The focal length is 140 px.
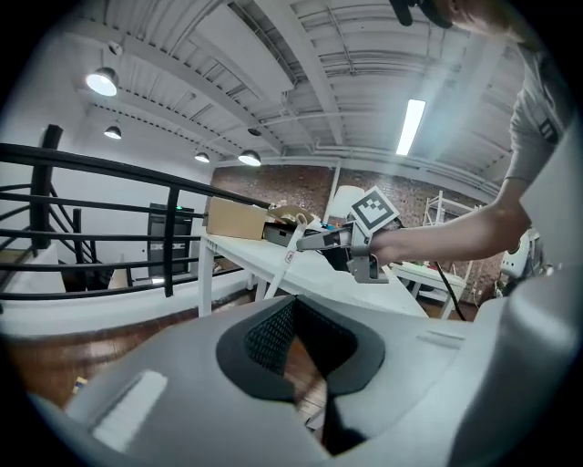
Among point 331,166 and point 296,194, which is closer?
point 331,166

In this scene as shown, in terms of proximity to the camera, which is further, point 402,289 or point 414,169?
point 414,169

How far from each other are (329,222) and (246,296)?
8.268ft

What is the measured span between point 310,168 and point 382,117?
2138 mm

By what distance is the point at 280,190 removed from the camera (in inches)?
157.59

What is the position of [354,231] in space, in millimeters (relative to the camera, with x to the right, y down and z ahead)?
(104, 4, 216)

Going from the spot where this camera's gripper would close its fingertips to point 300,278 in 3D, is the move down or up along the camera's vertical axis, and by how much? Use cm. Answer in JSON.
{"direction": "down", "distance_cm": 6.5}

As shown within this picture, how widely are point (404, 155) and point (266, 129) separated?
328.2 cm

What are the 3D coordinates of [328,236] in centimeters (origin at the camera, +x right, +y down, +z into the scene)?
(6.8, 1.5, 25.3)

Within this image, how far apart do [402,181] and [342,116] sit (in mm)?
1909

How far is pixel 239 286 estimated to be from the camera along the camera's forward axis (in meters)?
1.367

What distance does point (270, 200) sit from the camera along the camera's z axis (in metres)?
4.148

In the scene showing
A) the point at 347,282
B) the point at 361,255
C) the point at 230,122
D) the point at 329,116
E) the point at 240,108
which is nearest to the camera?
the point at 361,255

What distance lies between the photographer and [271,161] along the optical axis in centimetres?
422.3

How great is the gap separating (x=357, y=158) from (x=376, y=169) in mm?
544

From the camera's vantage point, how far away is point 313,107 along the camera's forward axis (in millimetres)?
2076

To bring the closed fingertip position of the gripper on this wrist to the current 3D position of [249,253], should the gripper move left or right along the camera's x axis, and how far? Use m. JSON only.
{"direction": "left", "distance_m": 0.135}

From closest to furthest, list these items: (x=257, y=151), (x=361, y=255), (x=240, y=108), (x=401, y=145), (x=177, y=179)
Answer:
(x=361, y=255) < (x=177, y=179) < (x=401, y=145) < (x=240, y=108) < (x=257, y=151)

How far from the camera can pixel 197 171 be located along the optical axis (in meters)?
4.997

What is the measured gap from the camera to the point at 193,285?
1.041 meters

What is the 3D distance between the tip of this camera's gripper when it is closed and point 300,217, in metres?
0.237

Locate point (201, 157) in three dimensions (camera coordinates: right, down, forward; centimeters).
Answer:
(-306.8, -242.1, 387.1)

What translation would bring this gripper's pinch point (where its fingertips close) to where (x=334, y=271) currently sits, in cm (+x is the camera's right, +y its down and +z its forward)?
(12.4, 7.9, 29.7)

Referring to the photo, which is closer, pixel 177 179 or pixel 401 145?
pixel 177 179

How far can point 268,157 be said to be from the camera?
160.77 inches

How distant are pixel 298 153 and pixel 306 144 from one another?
0.820 metres

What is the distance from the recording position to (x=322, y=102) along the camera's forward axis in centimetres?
164.3
